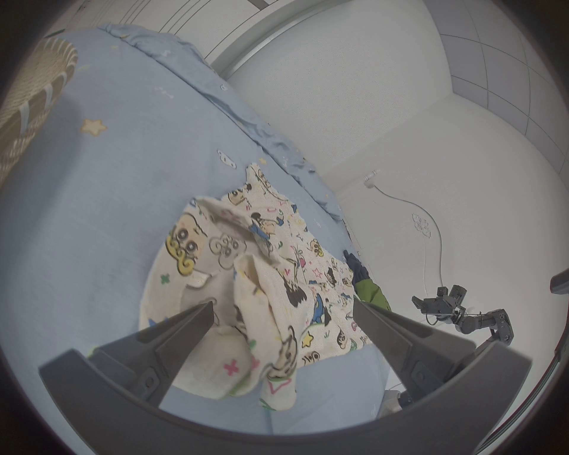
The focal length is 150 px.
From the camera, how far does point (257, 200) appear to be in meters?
0.270

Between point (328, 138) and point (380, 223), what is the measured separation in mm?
1101

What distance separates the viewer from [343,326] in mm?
293

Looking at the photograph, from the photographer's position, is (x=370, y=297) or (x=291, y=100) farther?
(x=291, y=100)

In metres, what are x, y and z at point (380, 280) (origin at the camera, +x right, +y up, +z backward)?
(0.695, -0.380, -0.963)

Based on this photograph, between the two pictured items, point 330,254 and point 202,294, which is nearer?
point 202,294

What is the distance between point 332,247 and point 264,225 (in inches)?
16.68

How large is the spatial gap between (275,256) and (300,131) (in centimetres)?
165.6

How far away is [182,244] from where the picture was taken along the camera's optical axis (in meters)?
0.108

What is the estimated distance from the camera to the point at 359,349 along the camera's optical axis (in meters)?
0.306

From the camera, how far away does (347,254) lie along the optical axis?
0.715m

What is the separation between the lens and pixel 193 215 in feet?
0.402

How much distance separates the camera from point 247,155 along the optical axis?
0.389 meters

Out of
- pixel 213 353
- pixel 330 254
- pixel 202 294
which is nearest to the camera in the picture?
pixel 213 353

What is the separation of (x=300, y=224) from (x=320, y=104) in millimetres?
1542

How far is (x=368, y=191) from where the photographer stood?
4.369ft

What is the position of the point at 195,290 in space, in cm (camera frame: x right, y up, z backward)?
(-6.9, -4.9, -10.4)

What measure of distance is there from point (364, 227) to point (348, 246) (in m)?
0.403

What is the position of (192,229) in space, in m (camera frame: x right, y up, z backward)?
(-0.078, -0.002, -0.118)

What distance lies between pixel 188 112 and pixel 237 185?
21.6 centimetres

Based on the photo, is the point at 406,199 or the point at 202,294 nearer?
the point at 202,294

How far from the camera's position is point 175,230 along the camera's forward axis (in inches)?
4.24

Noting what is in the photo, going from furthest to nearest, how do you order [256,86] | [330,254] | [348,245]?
[256,86], [348,245], [330,254]
